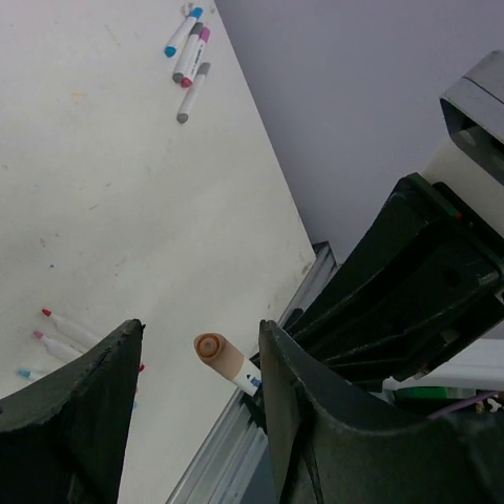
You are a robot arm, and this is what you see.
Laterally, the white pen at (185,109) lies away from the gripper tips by 4.3 cm left.
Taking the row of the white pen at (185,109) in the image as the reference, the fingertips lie below it.
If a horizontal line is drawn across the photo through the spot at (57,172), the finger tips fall below it.
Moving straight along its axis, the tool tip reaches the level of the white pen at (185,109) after 39.7 cm.
